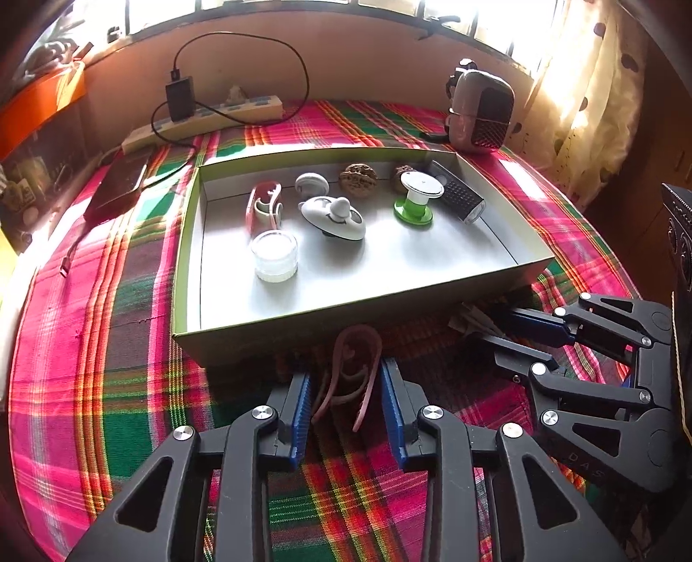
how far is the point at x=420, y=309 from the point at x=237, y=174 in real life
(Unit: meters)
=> Looks like 0.168 m.
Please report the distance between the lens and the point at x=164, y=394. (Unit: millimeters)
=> The depth is 109 mm.
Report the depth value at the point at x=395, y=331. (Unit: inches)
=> Close to 5.7 in.
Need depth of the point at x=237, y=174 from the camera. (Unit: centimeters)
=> Looks like 18.3 cm.
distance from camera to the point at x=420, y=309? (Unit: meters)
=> Maybe 0.137 m.
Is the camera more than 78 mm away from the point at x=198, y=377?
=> Yes.
